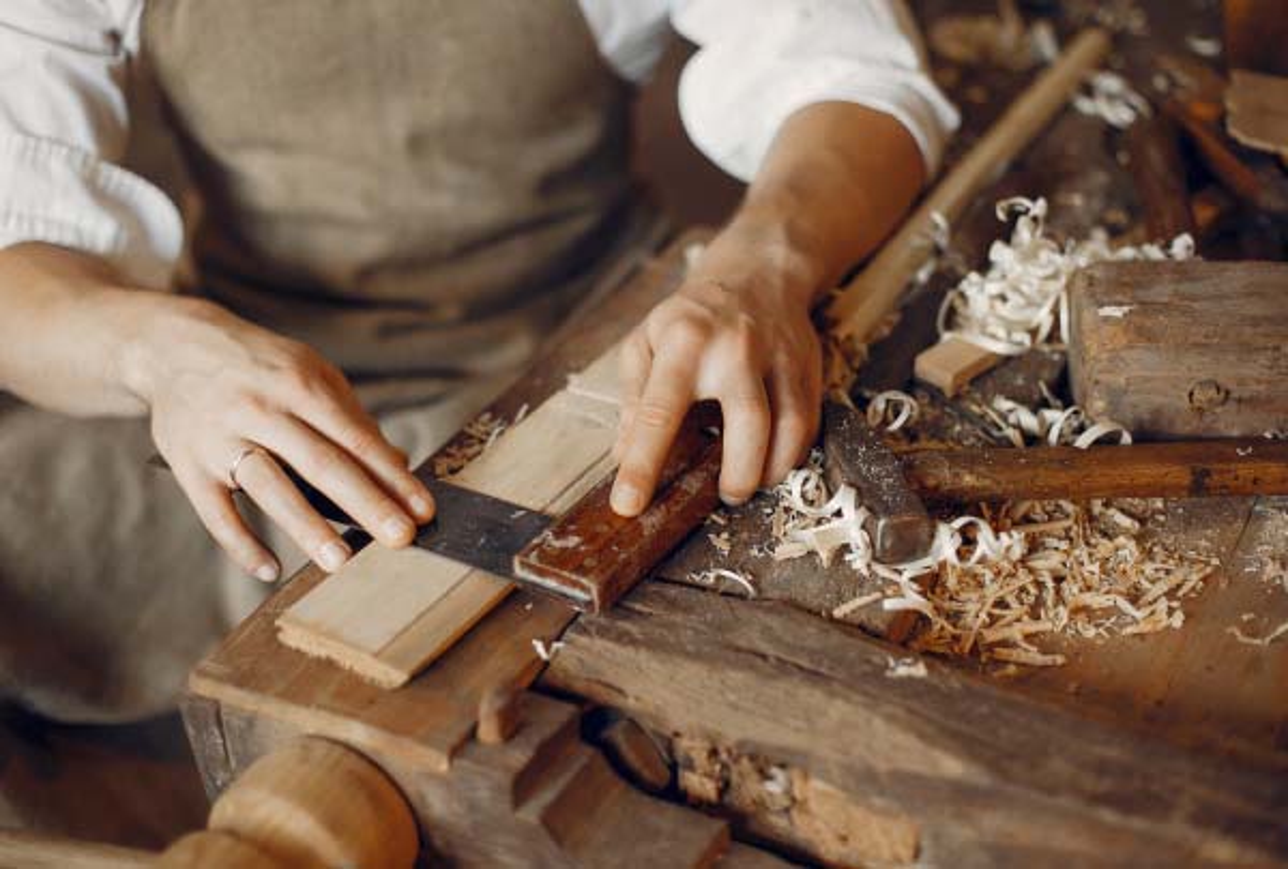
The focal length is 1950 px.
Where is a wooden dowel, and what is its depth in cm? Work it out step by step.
Pixel: (960, 189)
Edges: (833, 333), (1102, 31)
Size in pixels = √((1102 - 833)² + (333 - 31)²) = 404 px
Actual size ≈ 27.7 cm
Distance = focal length × actual size / size in pixels = 1950 × 27.7 / 404 = 133.7 cm
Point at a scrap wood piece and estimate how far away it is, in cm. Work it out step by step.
Pixel: (499, 477)
Edges: (361, 674), (709, 232)
Size in pixels = √((709 - 361)² + (674 - 232)²) = 563 px
Actual size ≈ 28.8 cm
Distance = focal length × actual size / size in pixels = 1950 × 28.8 / 563 = 99.8 cm
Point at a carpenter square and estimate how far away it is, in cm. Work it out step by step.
Pixel: (576, 535)
Edges: (327, 518), (718, 505)
Size in pixels = √((718 - 327)² + (518 - 505)²) = 391 px
Actual size ≈ 20.1 cm
Distance = focal length × actual size / size in pixels = 1950 × 20.1 / 391 = 100.2 cm
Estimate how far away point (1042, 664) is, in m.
0.974
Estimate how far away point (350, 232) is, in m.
1.388
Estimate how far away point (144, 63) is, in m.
1.318
